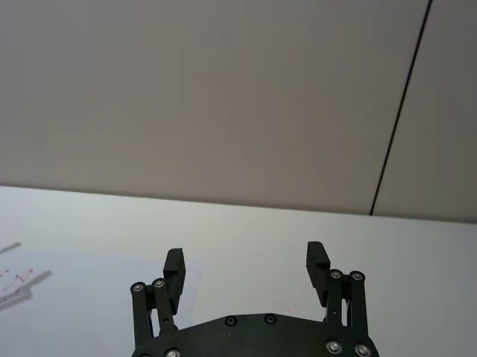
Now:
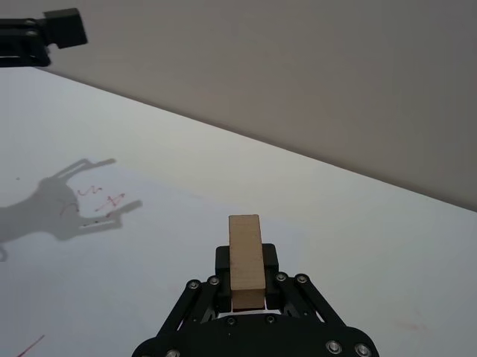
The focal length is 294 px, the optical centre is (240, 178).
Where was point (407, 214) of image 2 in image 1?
[276, 225]
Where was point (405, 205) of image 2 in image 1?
[275, 219]
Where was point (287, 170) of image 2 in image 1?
[179, 216]
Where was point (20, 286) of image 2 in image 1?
out of view
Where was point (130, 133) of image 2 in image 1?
[33, 217]
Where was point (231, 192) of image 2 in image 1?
[133, 243]
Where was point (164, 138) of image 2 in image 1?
[67, 215]
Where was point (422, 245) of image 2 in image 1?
[289, 244]
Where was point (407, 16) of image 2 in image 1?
[227, 92]
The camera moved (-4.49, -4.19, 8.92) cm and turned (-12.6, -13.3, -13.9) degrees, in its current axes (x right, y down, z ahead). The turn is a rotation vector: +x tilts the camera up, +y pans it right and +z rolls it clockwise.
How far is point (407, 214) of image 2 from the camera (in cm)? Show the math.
Match in image 1: (276, 225)
Lens distortion: small
Without the rotation = (276, 225) rotated by (12.6, 13.3, 13.9) degrees = (342, 177)
Disparity in x = 342 - 407 = -65 px
Pixels from centre = 342 - 240 = 102 px
Depth = (focal length · move right - pixels from centre · move ahead) / disparity = (294 · (-4.49) - 102 · 8.92) / (-65) = (-1320.06 - 909.84) / (-65) = -2229.9 / (-65) = 34.3 cm
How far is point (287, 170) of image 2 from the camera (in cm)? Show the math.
Match in image 1: (179, 216)
Lens distortion: small
Without the rotation = (179, 216) rotated by (12.6, 13.3, 13.9) degrees = (248, 144)
Disparity in x = 248 - 287 = -39 px
Pixels from centre = 248 - 240 = 8 px
Depth = (focal length · move right - pixels from centre · move ahead) / disparity = (294 · (-4.49) - 8 · 8.92) / (-39) = (-1320.06 - 71.36) / (-39) = -1391.42 / (-39) = 35.7 cm
